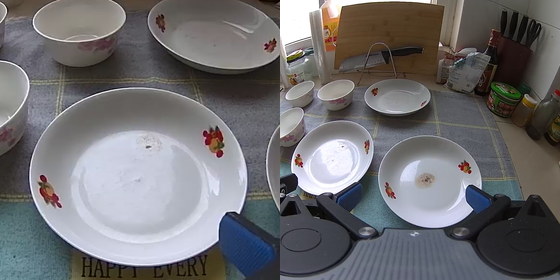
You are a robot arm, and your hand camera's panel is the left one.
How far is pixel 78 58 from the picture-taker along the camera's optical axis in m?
0.39

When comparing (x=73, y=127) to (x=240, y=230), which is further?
(x=73, y=127)

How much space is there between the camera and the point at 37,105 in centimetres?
38.1

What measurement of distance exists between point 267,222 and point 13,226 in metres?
0.22

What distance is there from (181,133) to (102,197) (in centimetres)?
10.0

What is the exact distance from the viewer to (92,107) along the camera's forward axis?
0.34 m

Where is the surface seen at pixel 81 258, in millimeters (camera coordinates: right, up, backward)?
(-45, -94, -271)

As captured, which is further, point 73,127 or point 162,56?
point 162,56

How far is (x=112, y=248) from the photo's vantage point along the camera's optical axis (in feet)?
0.85

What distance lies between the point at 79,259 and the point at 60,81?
218 millimetres

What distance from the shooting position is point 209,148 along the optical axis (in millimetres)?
330

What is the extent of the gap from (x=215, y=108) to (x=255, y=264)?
285 millimetres

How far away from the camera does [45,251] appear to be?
0.895ft

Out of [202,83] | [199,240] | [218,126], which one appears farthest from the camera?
[202,83]

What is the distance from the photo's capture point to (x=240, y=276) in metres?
0.26

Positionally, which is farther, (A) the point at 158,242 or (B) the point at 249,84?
(B) the point at 249,84

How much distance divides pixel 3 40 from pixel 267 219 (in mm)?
387

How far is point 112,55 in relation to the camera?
439 millimetres

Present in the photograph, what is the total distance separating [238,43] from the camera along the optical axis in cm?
46.2

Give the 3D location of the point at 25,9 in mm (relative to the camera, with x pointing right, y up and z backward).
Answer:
(-180, 210, -525)

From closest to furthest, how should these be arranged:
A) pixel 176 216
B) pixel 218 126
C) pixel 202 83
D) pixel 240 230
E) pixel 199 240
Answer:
pixel 240 230
pixel 199 240
pixel 176 216
pixel 218 126
pixel 202 83

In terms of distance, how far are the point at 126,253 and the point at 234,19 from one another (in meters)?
0.38

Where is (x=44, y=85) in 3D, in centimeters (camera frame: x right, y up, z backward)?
(-11.0, 6.3, -40.2)
